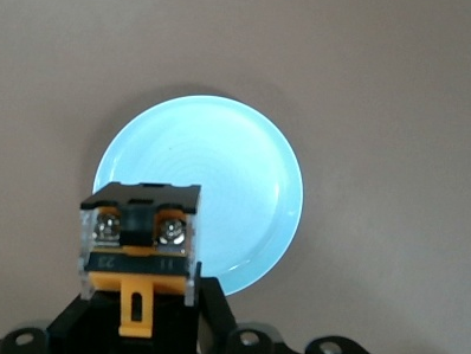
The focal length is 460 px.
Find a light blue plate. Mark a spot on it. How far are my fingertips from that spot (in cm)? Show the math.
Where the fingertips would meet: at (153, 317), depth ≈ 16.4 cm
Light blue plate: at (214, 143), depth ≈ 40.6 cm
Ahead = object depth − fingertip depth = 40.6 − 16.4 = 24.2 cm
Right of the fingertips ≈ 3.9 cm
Down from the fingertips ≈ -6.2 cm
Straight-line distance = √(ahead² + right² + down²) = √(24.2² + 3.9² + (-6.2)²) = 25.3 cm
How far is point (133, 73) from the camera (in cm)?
39.4
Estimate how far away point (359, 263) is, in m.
0.447
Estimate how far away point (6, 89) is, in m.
0.384
